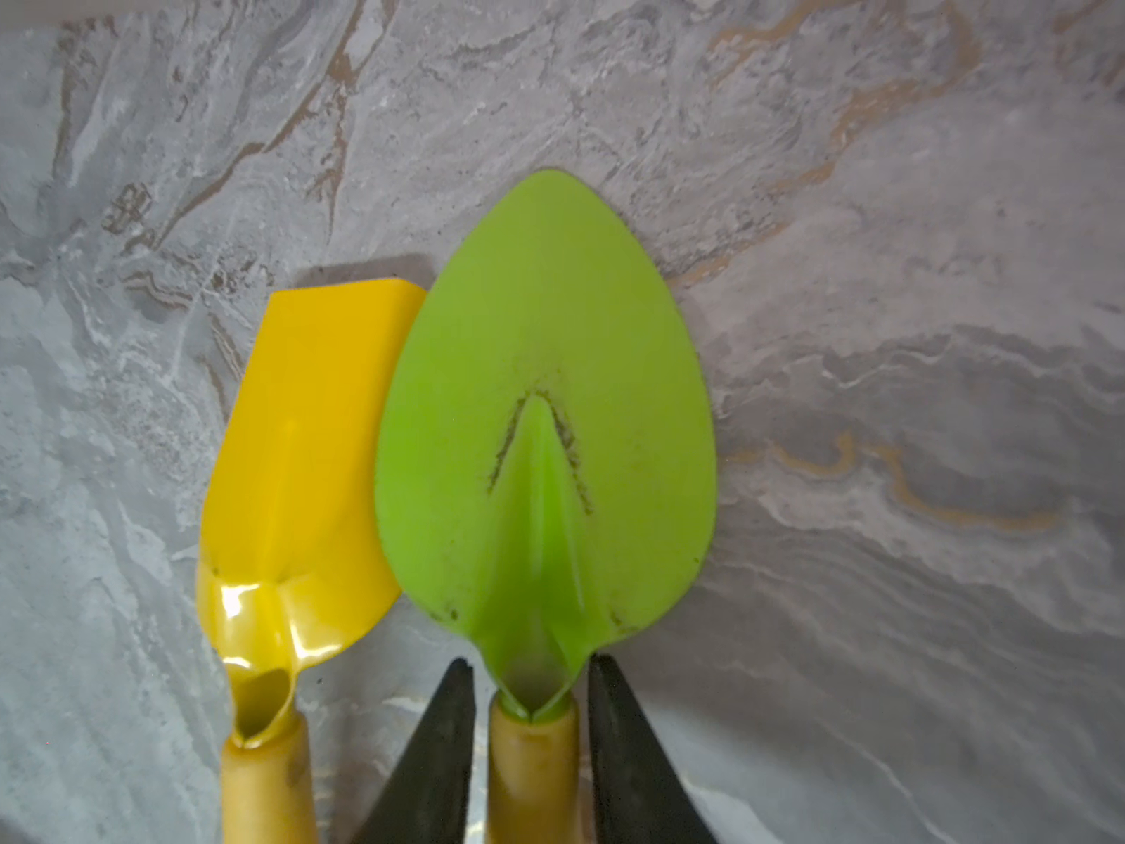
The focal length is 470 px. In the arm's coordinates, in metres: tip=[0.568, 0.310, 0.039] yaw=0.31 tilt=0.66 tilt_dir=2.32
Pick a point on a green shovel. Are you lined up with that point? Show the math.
Green shovel: at (545, 410)
Where the gripper would land if lowered straight down: (539, 685)
Error right in the picture ≈ 0.004 m
Error up in the picture ≈ 0.050 m
Picture right, in the arm's axes = (cos(yaw), sin(yaw)) = (cos(0.31), sin(0.31)) = (0.952, 0.305)
Picture up, in the arm's axes = (-sin(yaw), cos(yaw)) = (-0.305, 0.952)
Move = error right × picture right + error up × picture up = 0.004 × (0.952, 0.305) + 0.050 × (-0.305, 0.952) = (-0.011, 0.049) m
Goal = tip + move = (0.568, 0.310) + (-0.011, 0.049) = (0.557, 0.359) m
Distance to move = √((-0.011)² + 0.049²) = 0.050 m
Lined up (within 0.02 m)? 0.050 ≥ 0.02, so no
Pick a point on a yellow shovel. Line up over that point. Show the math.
Yellow shovel: at (312, 437)
Where the gripper would land if lowered straight down: (539, 685)
Error right in the picture ≈ -0.052 m
Error up in the picture ≈ 0.046 m
Picture right, in the arm's axes = (cos(yaw), sin(yaw)) = (cos(0.31), sin(0.31)) = (0.952, 0.305)
Picture up, in the arm's axes = (-sin(yaw), cos(yaw)) = (-0.305, 0.952)
Move = error right × picture right + error up × picture up = -0.052 × (0.952, 0.305) + 0.046 × (-0.305, 0.952) = (-0.064, 0.028) m
Goal = tip + move = (0.568, 0.310) + (-0.064, 0.028) = (0.504, 0.338) m
Distance to move = √((-0.064)² + 0.028²) = 0.070 m
Lined up before moving (within 0.02 m)? 0.070 ≥ 0.02, so no
